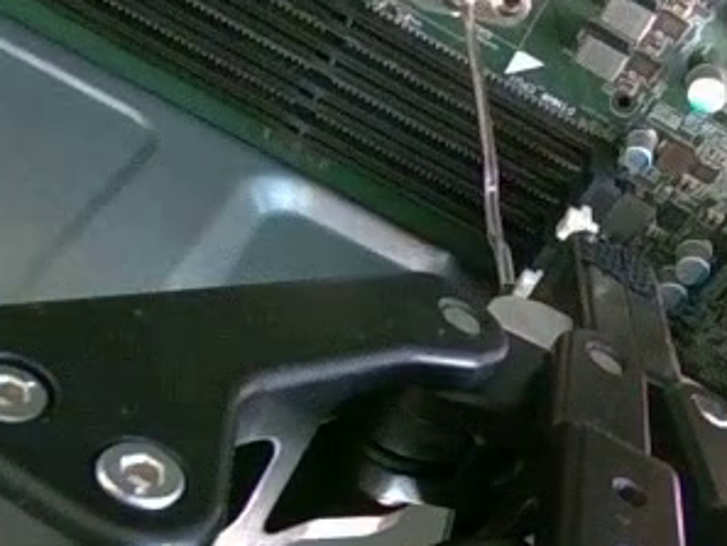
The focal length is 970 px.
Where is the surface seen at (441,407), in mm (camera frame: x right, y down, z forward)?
(9, 15, 110)

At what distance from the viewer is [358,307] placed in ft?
0.360

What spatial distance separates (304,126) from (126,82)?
0.044 meters

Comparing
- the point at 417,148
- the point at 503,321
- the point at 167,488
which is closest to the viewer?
the point at 167,488

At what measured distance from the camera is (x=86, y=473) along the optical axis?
0.243ft

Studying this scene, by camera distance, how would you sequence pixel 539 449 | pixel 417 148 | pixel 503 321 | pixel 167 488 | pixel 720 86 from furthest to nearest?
1. pixel 417 148
2. pixel 720 86
3. pixel 503 321
4. pixel 539 449
5. pixel 167 488

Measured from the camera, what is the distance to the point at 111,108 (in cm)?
23.7

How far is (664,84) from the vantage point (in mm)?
204

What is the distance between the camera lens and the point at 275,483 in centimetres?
10.3

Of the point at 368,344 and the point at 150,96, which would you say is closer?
the point at 368,344

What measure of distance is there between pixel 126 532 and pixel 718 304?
0.192 metres

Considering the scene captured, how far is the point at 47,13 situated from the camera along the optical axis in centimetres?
23.6

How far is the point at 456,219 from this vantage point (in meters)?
0.239

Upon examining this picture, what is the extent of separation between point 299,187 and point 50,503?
0.582ft

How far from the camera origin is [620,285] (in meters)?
0.147

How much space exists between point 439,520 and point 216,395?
0.039 meters

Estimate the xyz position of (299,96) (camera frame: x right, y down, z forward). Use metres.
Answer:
(-0.014, -0.040, 0.230)

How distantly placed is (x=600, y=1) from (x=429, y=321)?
0.113 m

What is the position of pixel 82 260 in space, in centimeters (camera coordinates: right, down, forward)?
(-5.4, -0.2, 20.1)

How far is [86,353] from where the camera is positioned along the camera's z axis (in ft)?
0.284

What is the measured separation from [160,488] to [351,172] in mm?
169

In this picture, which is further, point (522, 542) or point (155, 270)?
point (155, 270)

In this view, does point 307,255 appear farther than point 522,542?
Yes
